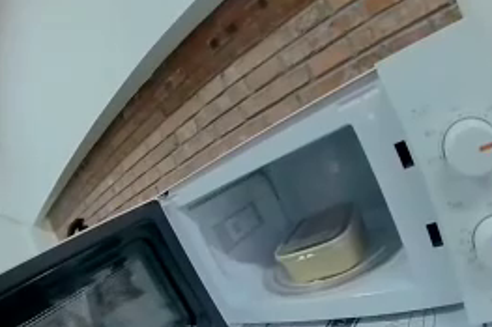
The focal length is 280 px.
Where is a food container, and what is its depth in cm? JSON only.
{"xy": [328, 243], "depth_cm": 34.3}
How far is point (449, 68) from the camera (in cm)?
15.9
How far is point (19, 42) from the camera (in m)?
1.198
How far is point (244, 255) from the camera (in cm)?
52.0
